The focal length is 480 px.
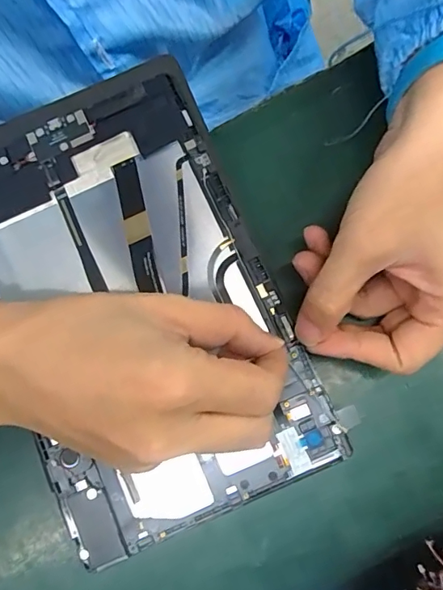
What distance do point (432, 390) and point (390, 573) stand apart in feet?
0.329

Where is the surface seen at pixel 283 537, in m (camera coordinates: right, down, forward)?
(0.034, 0.134, 0.256)

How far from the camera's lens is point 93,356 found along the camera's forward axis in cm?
17.8

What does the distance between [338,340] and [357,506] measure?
9.5cm

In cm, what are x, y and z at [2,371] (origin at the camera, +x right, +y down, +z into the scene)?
(-9.0, 3.1, 19.1)

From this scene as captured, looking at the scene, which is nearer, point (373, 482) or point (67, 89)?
point (373, 482)

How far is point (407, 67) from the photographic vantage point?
0.804ft

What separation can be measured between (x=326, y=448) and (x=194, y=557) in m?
0.098

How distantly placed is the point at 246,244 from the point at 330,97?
0.380 ft

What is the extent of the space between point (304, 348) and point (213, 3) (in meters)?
0.246

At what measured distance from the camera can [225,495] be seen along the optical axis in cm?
23.9

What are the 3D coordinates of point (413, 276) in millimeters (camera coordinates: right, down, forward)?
(87, -8, 220)

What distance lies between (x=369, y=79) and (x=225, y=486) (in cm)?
25.4

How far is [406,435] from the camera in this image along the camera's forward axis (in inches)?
10.14

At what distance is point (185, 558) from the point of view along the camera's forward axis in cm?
25.9

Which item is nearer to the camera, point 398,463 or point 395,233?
point 395,233

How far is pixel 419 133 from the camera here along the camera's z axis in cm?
21.0

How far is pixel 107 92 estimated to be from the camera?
288mm

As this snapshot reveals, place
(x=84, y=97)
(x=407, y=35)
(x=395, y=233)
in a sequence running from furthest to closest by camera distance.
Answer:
(x=84, y=97) > (x=407, y=35) > (x=395, y=233)

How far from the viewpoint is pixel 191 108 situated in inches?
11.24

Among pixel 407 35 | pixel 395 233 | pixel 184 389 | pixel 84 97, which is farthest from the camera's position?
pixel 84 97

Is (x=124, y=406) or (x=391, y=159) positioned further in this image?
(x=391, y=159)

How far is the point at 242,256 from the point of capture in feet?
0.862
